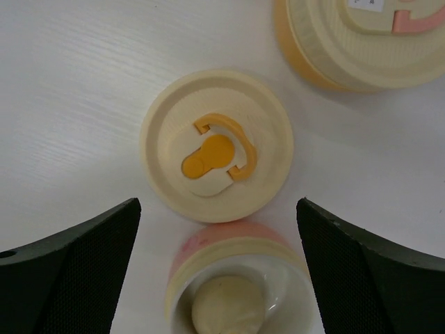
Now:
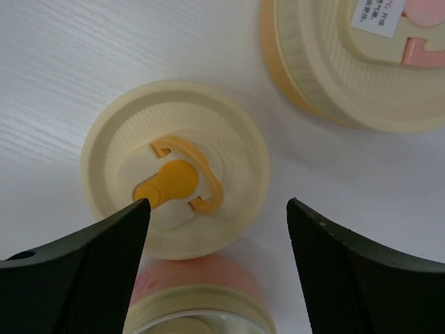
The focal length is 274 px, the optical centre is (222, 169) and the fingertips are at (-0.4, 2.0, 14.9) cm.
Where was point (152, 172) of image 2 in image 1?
[196, 147]
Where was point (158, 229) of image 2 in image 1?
[203, 196]
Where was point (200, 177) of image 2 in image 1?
[236, 148]
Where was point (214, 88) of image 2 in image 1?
[242, 73]
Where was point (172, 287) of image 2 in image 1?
[219, 240]
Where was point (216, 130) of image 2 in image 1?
[246, 108]
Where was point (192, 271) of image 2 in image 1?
[235, 229]
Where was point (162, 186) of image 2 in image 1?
[205, 158]
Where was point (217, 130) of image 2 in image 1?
[247, 108]
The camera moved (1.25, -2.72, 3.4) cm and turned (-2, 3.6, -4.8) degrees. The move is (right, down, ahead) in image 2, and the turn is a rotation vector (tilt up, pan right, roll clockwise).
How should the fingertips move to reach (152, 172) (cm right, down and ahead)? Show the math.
Match in image 1: (196, 147)
Lens distortion: small
Without the rotation = (196, 147) rotated by (2, -3.6, 4.8) degrees = (181, 134)
Parallax in y = 134 - 172 = -38 px
Pixels from centre = 134 - 169 = -35 px
Depth = (focal length * move down - pixels from centre * move ahead) / parallax = (274 * (-2.72) - (-35) * 3.4) / (-38) = (-745.28 - (-119)) / (-38) = -626.28 / (-38) = 16.5 cm
Right of the camera = (x - centre x) * depth / focal length = (152 - 222) * 16.5 / 274 = -4.2 cm
Down from the camera = (y - centre y) * depth / focal length = (172 - 169) * 16.5 / 274 = 0.2 cm
Offset = (right, down, depth) - fingertips = (-4.2, 0.2, 16.5) - (-0.4, 2.0, 14.9) = (-3.8, -1.8, 1.6) cm
Would closing now pinch that exact spot? no
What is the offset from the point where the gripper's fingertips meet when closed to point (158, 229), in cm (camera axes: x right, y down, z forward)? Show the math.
Match in image 1: (203, 196)
Lens distortion: small
Without the rotation = (203, 196) rotated by (2, -3.6, 4.8) degrees = (184, 184)
Parallax in y = 184 - 229 = -45 px
Pixels from centre = 184 - 169 = 15 px
Depth = (focal length * move down - pixels from centre * move ahead) / parallax = (274 * (-2.72) - 15 * 3.4) / (-45) = (-745.28 - 51) / (-45) = -796.28 / (-45) = 17.7 cm
Right of the camera = (x - centre x) * depth / focal length = (158 - 222) * 17.7 / 274 = -4.1 cm
Down from the camera = (y - centre y) * depth / focal length = (229 - 169) * 17.7 / 274 = 3.9 cm
Offset = (right, down, depth) - fingertips = (-4.1, 3.9, 17.7) - (-0.4, 2.0, 14.9) = (-3.7, 1.9, 2.8) cm
Would closing now pinch that exact spot? no
